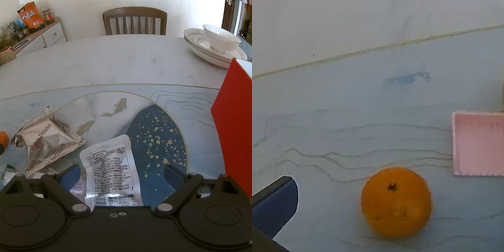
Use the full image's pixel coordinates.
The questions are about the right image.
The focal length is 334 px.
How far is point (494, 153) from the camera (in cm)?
20.4
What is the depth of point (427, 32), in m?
0.294
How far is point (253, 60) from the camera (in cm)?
27.3
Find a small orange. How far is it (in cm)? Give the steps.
Pixel: (396, 202)
Edges: (360, 202), (432, 202)
Apparent size = 432 - 360 = 72 px
Actual size: about 3.8 cm
Depth = focal length * actual size / apparent size = 334 * 3.8 / 72 = 17.6 cm
